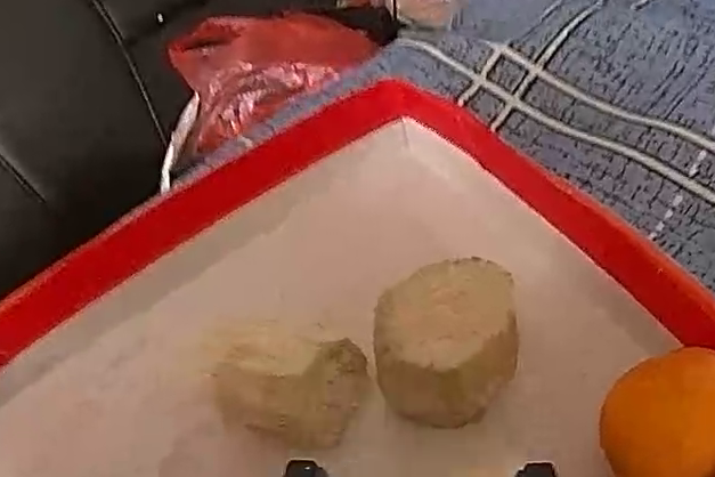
Operator: Could you tell me the width of the pale beige fruit chunk at pixel (443, 342)?
[A] 0.6 inches [B] 0.3 inches [C] 1.3 inches
Robot: C
Operator: Who's farther from the camera here, the pale beige fruit chunk at pixel (443, 342) or the red-rimmed white tray?
[A] the red-rimmed white tray [B] the pale beige fruit chunk
Robot: A
